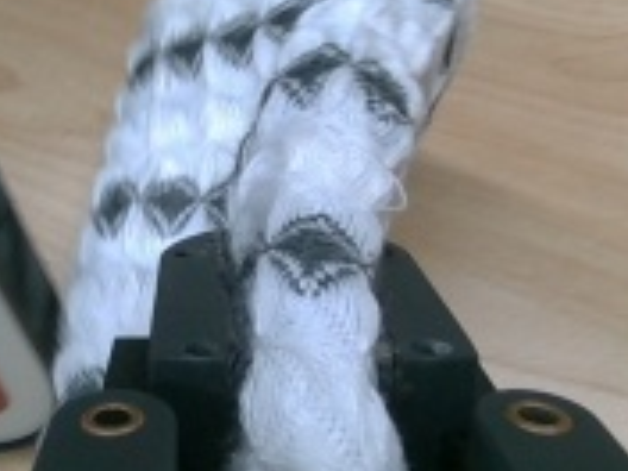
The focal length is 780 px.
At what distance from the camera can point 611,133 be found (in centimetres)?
17.7

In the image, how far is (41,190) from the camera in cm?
18.8

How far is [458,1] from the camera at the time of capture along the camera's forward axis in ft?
0.376

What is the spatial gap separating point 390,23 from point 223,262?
0.038 m

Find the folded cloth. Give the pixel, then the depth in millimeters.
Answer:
[301,187], 89 millimeters

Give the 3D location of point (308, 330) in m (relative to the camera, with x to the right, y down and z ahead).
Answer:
(-0.001, 0.010, 0.079)

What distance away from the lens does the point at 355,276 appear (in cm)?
8.4

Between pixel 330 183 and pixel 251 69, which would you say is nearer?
pixel 330 183

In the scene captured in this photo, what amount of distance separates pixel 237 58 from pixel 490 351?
0.256ft

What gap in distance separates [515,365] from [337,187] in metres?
0.081

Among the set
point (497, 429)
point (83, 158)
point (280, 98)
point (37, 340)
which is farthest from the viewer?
point (83, 158)

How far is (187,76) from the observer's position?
0.400ft

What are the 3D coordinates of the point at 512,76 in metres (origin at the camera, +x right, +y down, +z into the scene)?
(0.045, -0.036, 0.187)

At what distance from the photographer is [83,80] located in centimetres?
20.3

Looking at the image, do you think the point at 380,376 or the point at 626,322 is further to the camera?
the point at 626,322

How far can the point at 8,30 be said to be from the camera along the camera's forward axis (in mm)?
216

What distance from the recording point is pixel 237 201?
97 millimetres
